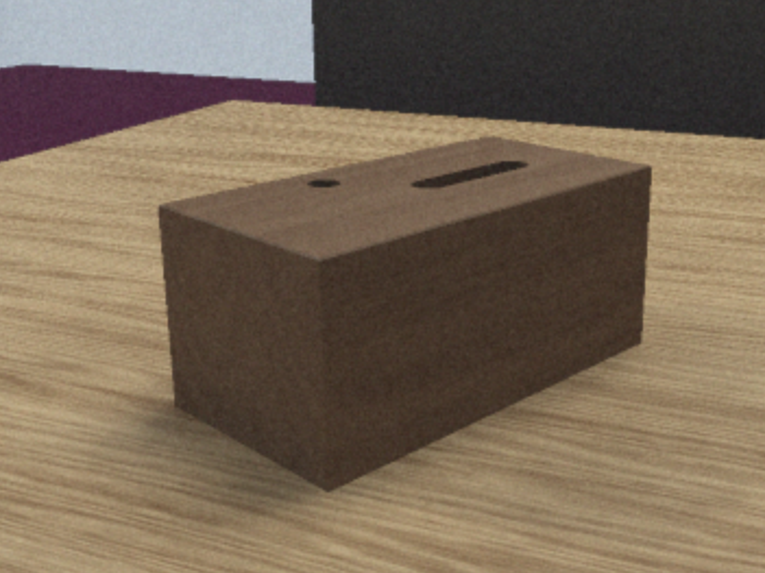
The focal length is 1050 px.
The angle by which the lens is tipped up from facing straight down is 71°.
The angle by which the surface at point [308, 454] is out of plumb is 0°.
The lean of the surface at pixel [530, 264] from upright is 0°.
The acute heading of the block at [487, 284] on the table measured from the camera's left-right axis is 42°.
